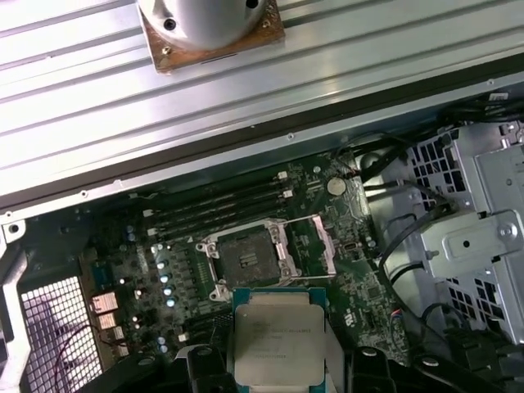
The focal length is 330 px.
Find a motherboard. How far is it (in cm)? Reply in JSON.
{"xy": [141, 245], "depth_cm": 35.2}
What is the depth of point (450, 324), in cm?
36.5
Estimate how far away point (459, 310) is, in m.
0.349
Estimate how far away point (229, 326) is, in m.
0.144
